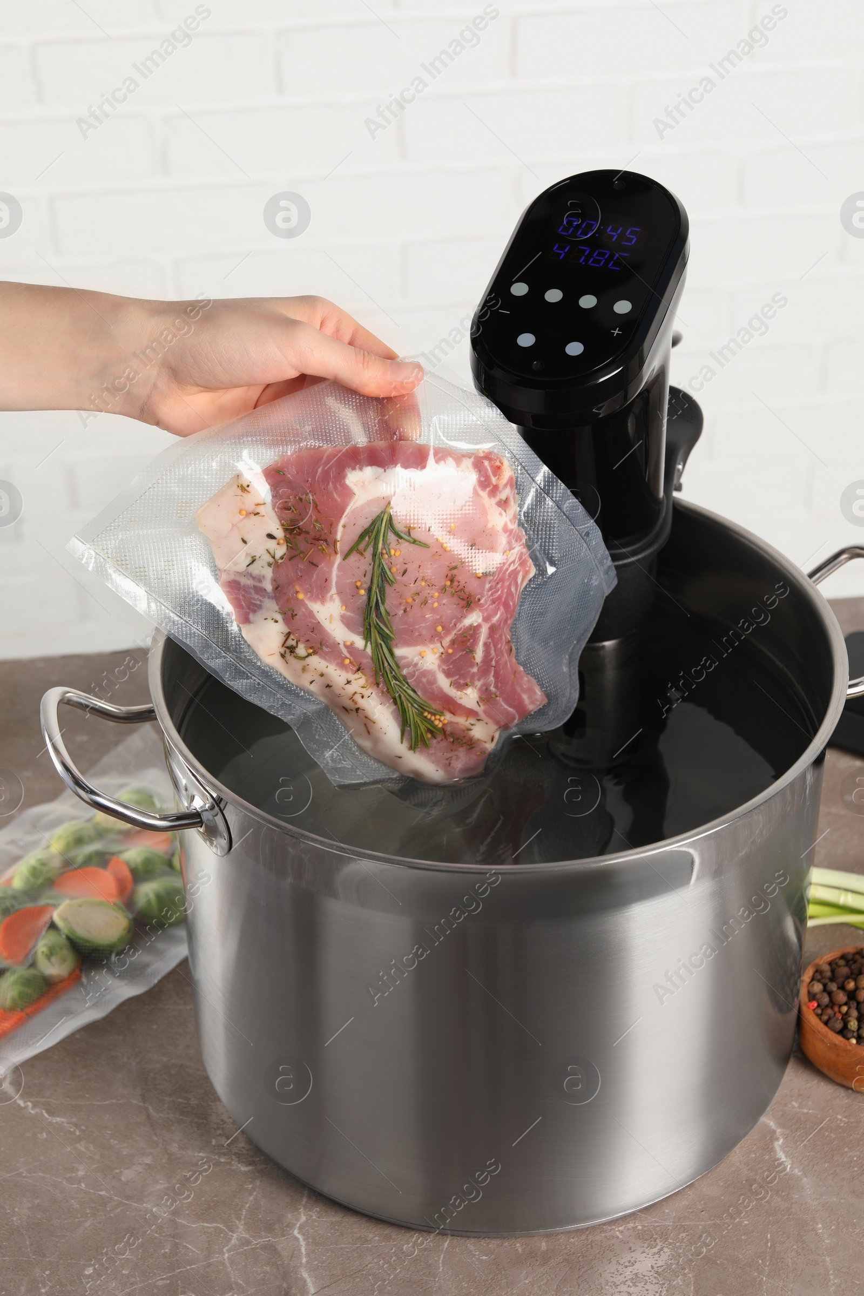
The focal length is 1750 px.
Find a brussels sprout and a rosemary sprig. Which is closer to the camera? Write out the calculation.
Brussels sprout: pixel (95, 924), depth ≈ 90.2 cm
Rosemary sprig: pixel (384, 632), depth ≈ 78.1 cm
Compare the depths: 78.1 < 90.2
Answer: rosemary sprig
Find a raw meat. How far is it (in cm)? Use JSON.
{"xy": [421, 604], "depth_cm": 77.5}
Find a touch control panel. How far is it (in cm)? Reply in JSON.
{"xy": [579, 277], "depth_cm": 74.5}
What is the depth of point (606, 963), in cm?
69.7
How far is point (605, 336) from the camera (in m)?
0.727
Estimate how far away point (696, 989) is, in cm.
72.6
